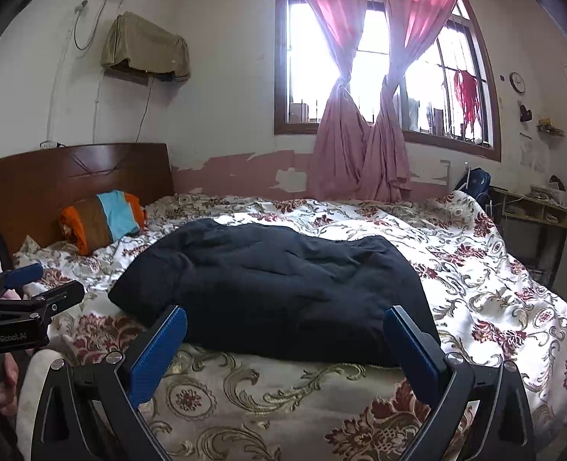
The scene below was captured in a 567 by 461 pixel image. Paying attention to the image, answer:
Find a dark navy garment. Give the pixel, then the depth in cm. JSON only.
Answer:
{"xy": [278, 284], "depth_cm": 31.3}

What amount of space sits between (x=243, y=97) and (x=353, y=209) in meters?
1.098

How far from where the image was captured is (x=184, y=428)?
19.9cm

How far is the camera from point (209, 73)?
144.2cm

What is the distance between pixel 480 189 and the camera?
1.028 metres

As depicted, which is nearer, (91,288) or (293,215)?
(91,288)

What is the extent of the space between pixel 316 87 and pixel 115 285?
162.5cm

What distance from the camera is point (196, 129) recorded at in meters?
1.587

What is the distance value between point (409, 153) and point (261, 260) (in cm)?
143.1

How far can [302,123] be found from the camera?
1461 mm

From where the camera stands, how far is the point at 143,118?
1.328m

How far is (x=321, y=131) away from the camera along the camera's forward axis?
142.3 centimetres

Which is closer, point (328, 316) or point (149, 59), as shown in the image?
point (328, 316)

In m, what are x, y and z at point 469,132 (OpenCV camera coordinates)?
(1.402, -0.766, 1.239)

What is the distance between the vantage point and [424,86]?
1.236 meters

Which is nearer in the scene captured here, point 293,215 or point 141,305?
point 141,305

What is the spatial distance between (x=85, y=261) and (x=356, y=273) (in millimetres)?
929

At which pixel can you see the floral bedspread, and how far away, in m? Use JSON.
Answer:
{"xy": [281, 402], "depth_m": 0.231}

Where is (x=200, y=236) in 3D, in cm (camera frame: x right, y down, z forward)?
(-17.2, 1.2, 46.5)
